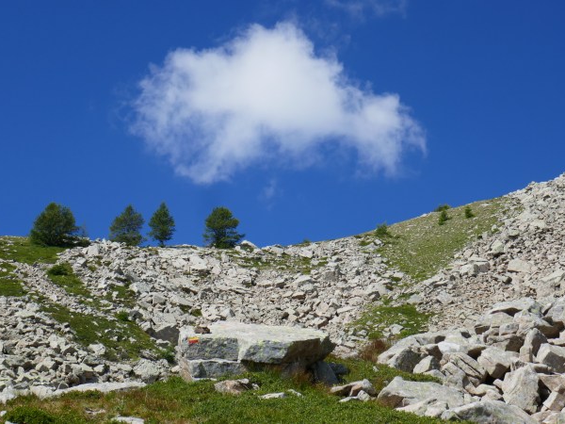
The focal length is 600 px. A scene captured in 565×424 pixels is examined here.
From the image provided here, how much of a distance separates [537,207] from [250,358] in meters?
42.4

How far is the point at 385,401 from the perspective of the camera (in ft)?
71.0

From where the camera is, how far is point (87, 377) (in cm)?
2870

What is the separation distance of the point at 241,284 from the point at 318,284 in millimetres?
7267

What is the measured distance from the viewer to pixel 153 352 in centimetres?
3546

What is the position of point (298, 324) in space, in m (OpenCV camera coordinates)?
(1.19, 8.28, 44.46)

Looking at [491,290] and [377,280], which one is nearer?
[491,290]

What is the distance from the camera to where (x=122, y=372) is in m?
30.5

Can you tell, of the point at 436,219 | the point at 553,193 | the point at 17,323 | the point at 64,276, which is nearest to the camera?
the point at 17,323

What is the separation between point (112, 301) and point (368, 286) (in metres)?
20.4

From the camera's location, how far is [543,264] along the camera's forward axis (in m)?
43.0

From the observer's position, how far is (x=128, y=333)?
123 feet

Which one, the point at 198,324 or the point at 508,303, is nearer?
the point at 508,303

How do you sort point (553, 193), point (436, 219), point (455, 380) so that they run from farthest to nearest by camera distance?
point (436, 219)
point (553, 193)
point (455, 380)

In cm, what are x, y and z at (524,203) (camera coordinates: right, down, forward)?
(2538, -94, 6494)

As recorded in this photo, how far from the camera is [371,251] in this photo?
205ft

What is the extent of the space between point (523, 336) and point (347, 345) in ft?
38.3

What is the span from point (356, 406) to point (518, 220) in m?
41.8

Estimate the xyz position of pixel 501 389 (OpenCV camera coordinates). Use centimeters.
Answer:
(849, 690, 2393)

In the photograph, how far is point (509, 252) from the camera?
48.1 m

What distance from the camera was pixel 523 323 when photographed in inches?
1145

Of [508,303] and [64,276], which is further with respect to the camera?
[64,276]

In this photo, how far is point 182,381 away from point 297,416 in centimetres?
700
